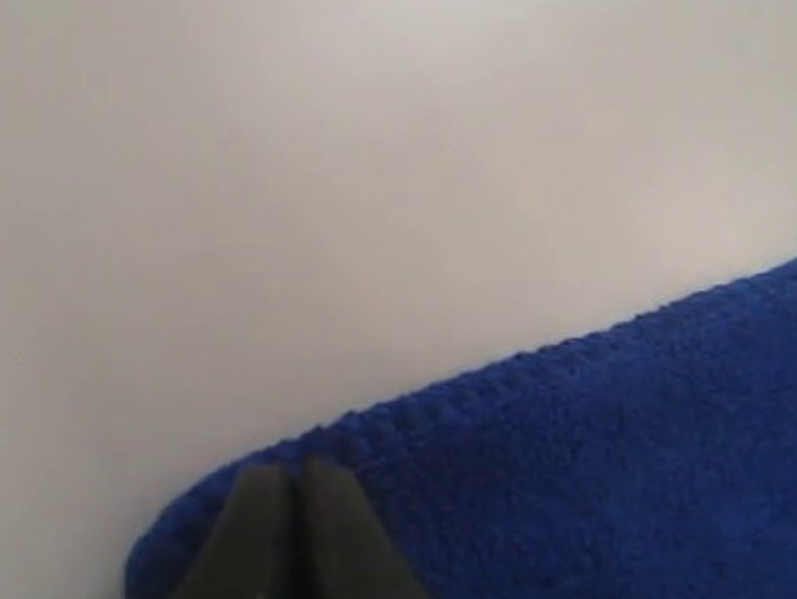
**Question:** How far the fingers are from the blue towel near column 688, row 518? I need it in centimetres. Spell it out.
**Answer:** Five centimetres.

